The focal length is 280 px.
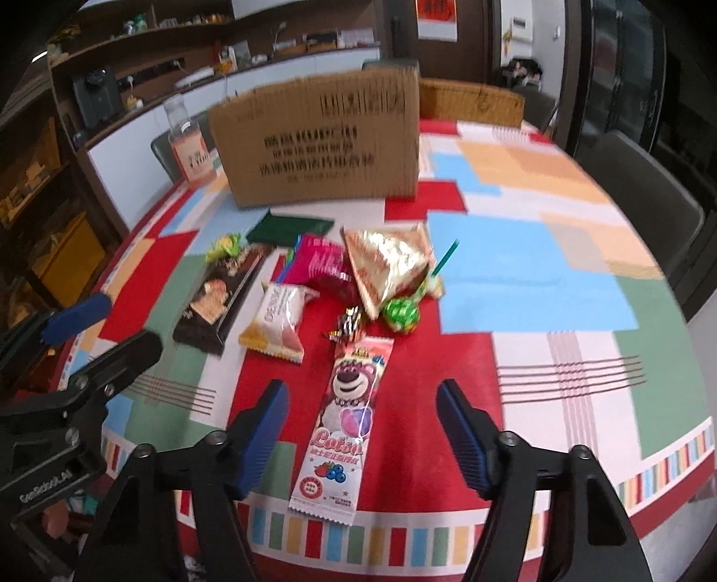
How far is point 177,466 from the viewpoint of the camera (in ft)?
0.20

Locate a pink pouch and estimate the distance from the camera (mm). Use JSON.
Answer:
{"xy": [318, 264], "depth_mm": 210}

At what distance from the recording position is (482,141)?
1.440ft

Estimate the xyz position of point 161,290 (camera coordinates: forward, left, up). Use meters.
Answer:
(0.263, 0.237, 0.021)

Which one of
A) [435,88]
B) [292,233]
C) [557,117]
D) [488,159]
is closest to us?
[292,233]

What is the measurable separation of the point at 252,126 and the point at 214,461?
0.31 m

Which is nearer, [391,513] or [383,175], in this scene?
[391,513]

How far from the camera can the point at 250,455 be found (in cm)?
7.0

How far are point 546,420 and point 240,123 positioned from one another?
38.9 centimetres

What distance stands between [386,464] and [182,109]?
0.58m

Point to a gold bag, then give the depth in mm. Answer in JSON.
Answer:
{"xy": [386, 260], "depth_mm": 196}

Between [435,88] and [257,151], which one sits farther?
[435,88]

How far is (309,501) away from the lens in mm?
131

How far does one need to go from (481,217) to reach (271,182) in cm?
25.0

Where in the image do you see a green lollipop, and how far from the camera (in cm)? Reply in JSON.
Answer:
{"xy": [401, 314], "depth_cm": 18.9}

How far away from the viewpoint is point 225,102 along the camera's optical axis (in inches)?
9.62

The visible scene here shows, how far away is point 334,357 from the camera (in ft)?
0.62

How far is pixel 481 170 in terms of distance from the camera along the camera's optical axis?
354mm

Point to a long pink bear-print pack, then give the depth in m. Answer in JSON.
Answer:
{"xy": [350, 412], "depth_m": 0.160}

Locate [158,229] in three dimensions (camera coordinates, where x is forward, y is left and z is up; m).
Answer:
(0.354, 0.339, 0.132)

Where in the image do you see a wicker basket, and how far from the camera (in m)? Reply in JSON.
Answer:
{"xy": [471, 103], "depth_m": 0.475}

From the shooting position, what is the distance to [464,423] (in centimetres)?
8.4
